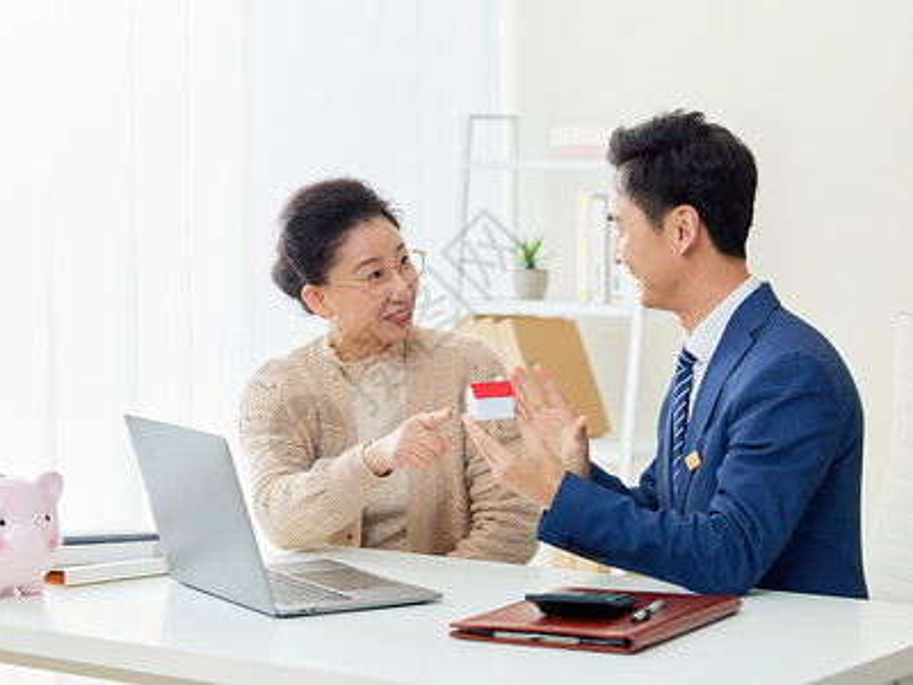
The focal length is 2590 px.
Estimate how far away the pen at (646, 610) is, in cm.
265.1
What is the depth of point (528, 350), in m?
4.641
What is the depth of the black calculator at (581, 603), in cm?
265.7
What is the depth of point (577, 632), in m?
2.633
